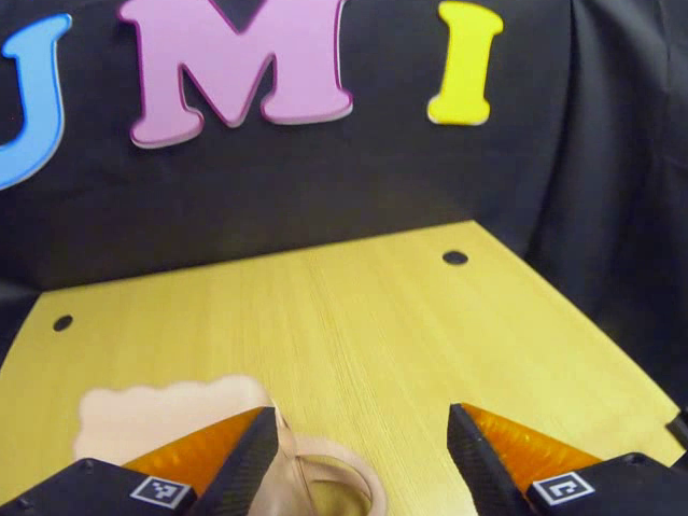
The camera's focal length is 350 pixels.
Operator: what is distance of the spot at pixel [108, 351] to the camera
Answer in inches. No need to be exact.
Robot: 20 inches
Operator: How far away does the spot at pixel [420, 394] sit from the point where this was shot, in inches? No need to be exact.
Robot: 17 inches
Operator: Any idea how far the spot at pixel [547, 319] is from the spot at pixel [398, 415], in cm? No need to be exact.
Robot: 33 centimetres
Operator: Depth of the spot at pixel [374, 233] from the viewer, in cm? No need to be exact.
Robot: 74 centimetres
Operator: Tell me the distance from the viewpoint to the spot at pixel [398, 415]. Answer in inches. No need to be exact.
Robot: 16 inches
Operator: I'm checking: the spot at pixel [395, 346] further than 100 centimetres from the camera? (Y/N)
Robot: N
